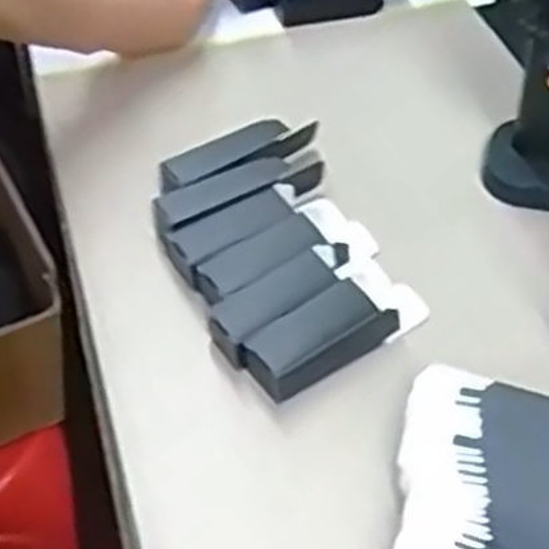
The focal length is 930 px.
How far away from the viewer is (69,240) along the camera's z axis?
1.969 feet

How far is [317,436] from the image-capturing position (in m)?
0.502

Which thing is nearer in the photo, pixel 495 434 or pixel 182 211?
pixel 495 434

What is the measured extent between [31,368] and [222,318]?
0.275 m

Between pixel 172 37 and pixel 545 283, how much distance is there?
34.3 centimetres

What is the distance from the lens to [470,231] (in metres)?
0.620

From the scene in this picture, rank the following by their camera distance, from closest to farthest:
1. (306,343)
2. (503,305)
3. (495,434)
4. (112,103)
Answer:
(495,434) < (306,343) < (503,305) < (112,103)

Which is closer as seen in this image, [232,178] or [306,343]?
[306,343]

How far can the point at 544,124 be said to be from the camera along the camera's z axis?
0.603 m

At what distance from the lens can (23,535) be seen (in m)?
0.799

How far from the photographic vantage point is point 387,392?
0.510 m

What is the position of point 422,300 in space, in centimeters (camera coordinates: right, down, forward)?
(9.2, 1.6, 56.8)

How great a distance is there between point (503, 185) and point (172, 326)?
24.1 centimetres

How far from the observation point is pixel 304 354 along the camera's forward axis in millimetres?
516

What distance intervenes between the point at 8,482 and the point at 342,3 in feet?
1.581

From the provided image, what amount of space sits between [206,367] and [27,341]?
0.776ft

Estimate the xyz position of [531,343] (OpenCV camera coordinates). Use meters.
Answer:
(0.152, 0.041, 0.542)

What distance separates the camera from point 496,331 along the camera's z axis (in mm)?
552

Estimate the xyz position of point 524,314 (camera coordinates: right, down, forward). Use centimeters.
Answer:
(15.5, 2.5, 56.8)

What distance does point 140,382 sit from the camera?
527 millimetres

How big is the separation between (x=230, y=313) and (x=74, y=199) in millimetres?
156

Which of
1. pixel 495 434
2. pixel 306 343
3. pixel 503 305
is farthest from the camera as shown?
pixel 503 305
